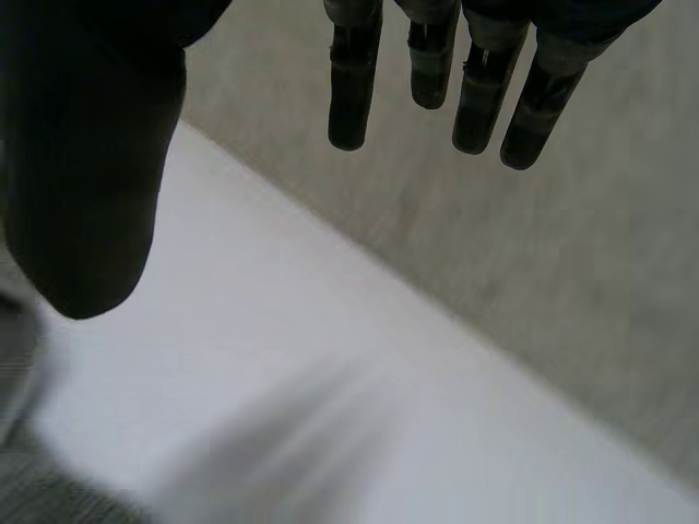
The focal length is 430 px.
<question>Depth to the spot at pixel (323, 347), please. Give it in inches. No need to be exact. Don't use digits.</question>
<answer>Twenty inches</answer>
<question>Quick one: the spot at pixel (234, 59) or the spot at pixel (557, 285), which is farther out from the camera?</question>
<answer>The spot at pixel (234, 59)</answer>
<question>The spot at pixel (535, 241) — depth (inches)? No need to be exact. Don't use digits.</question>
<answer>Twenty-four inches</answer>
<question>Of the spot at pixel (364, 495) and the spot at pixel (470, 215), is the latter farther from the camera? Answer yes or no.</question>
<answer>Yes</answer>
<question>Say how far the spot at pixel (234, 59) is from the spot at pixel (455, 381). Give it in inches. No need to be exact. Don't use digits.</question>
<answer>Twenty-eight inches</answer>
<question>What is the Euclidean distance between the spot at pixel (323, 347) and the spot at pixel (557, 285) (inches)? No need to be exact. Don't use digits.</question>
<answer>Fourteen inches</answer>
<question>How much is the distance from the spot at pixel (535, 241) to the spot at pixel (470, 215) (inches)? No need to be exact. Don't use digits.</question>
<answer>Four inches</answer>
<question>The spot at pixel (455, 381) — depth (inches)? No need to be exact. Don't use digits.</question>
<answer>Twenty-three inches</answer>
